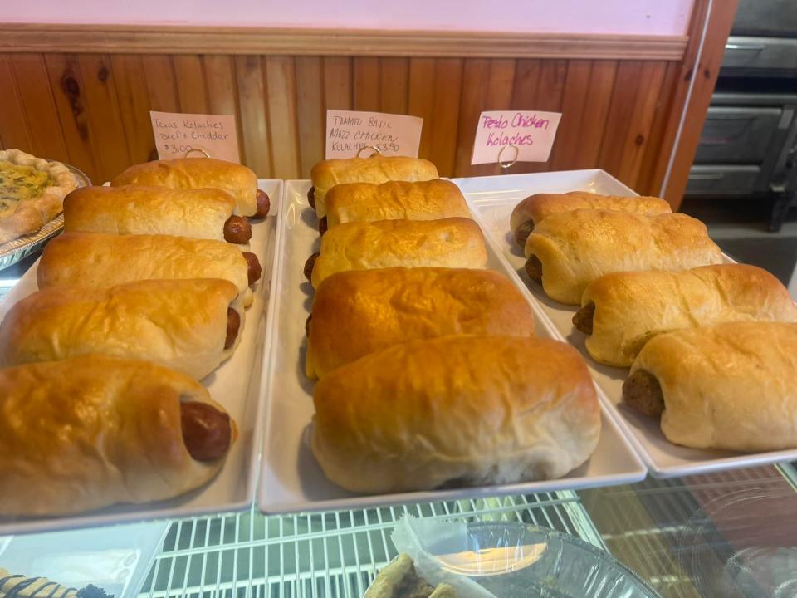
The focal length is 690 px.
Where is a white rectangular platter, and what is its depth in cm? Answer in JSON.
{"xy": [297, 400], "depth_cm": 37.4}
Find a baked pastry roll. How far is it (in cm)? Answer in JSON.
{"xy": [456, 414], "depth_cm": 32.4}
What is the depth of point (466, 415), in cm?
32.4
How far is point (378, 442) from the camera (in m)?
0.324
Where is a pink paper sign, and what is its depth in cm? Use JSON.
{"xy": [371, 134], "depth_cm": 56.2}
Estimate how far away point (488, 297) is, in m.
0.382
